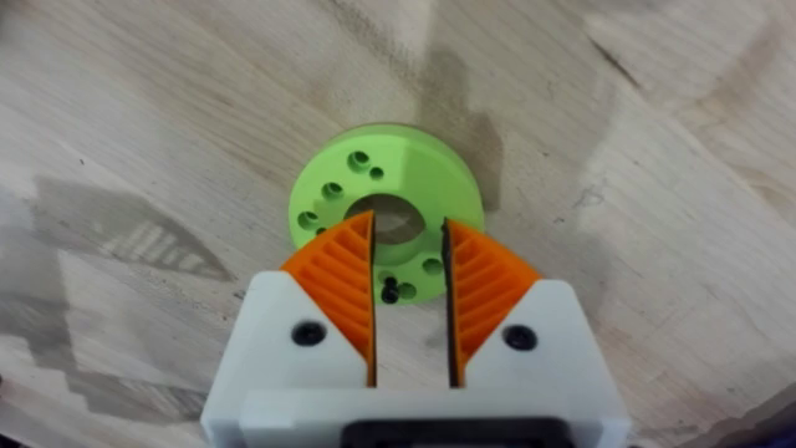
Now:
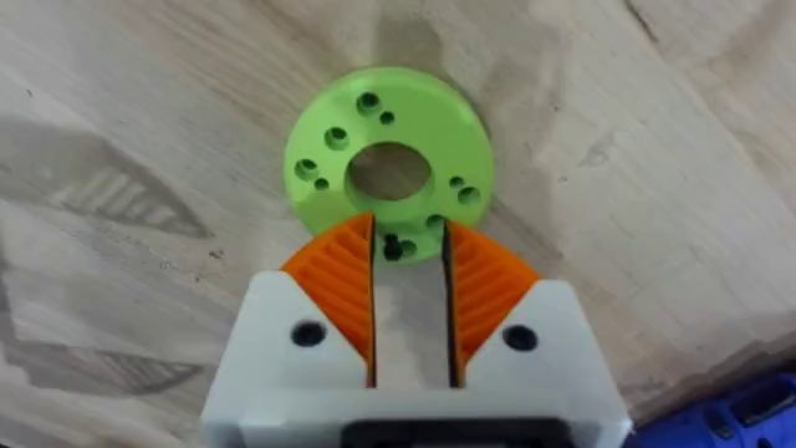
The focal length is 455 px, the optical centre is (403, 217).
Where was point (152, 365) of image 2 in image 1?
[190, 395]
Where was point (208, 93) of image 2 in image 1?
[224, 155]
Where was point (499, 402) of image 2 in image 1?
on the gripper
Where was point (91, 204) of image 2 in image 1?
[133, 253]
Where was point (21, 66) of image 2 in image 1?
[75, 140]
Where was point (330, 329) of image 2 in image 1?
on the gripper
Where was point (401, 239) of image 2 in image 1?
[400, 282]
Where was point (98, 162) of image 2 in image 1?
[137, 216]
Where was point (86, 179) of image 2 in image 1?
[128, 232]
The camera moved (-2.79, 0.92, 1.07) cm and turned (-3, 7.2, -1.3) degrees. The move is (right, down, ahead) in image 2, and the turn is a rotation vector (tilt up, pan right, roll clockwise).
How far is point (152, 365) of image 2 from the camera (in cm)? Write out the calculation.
Same point in image 1: (190, 395)
Lens distortion: small
Without the rotation = (190, 395) rotated by (3, -7.2, 1.3) degrees = (117, 374)
Shift in x = 117 - 152 = -35 px
Pixels from centre = 117 - 403 = -286 px
Depth = (focal length * move right - pixels from centre * move ahead) / shift = (455 * (-2.79) - (-286) * 1.07) / (-35) = (-1269.45 - (-306.02)) / (-35) = -963.43 / (-35) = 27.5 cm
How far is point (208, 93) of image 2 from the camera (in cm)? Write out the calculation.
Same point in image 1: (224, 155)
Lens distortion: small
Without the rotation = (224, 155) rotated by (3, -7.2, 1.3) degrees = (154, 121)
Shift in x = 154 - 208 = -54 px
Pixels from centre = 154 - 403 = -249 px
Depth = (focal length * move right - pixels from centre * move ahead) / shift = (455 * (-2.79) - (-249) * 1.07) / (-54) = (-1269.45 - (-266.43)) / (-54) = -1003.02 / (-54) = 18.6 cm
